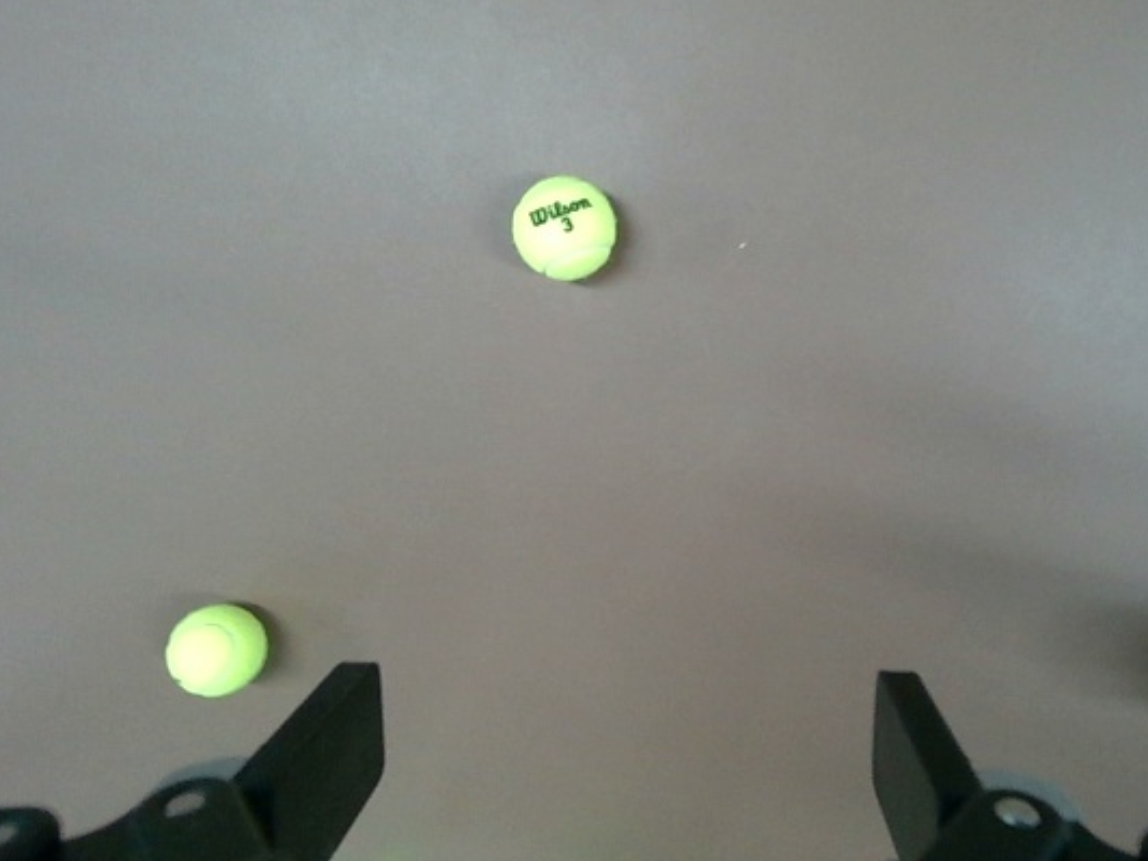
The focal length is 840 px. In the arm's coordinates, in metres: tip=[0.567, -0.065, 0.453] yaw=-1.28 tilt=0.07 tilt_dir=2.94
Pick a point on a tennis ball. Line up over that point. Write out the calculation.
Tennis ball: at (562, 219)
Spot straight below the gripper: (690, 390)
Error right in the image ~ -0.078 m
Error up in the image ~ 0.123 m
Image right, in the arm's axes = (cos(yaw), sin(yaw)) = (cos(-1.28), sin(-1.28)) = (0.287, -0.958)
Image up, in the arm's axes = (-sin(yaw), cos(yaw)) = (0.958, 0.287)
Move = error right * image right + error up * image up = -0.078 * (0.287, -0.958) + 0.123 * (0.958, 0.287) = (0.095, 0.110) m
Goal = tip + move = (0.567, -0.065) + (0.095, 0.110) = (0.662, 0.045) m
Length of the move = sqrt(0.095**2 + 0.110**2) = 0.145 m
Lined up before moving (within 0.02 m)? 0.145 >= 0.02, so no
